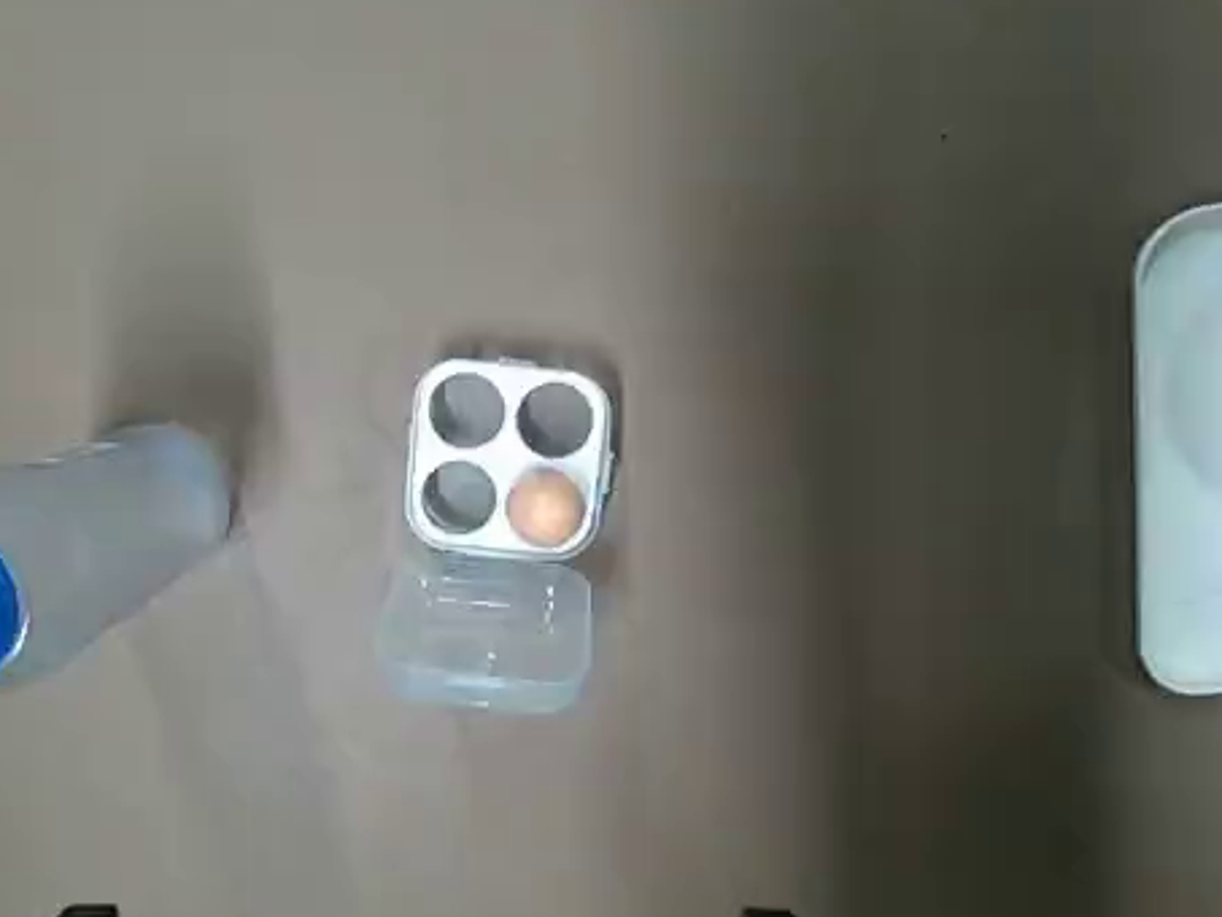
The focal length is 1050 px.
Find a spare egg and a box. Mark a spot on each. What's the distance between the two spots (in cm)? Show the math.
Spare egg: at (548, 503), depth ~ 54.8 cm
Box: at (511, 384), depth ~ 55.1 cm
Offset in the image plane ~ 6.6 cm
Depth offset = 55.1 - 54.8 = 0.3 cm
Total distance = sqrt(offset in the image plane**2 + depth offset**2) = sqrt(6.6**2 + 0.3**2) = 6.6 cm
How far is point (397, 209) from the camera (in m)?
0.561
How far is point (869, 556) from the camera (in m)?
0.593
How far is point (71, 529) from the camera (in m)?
0.426
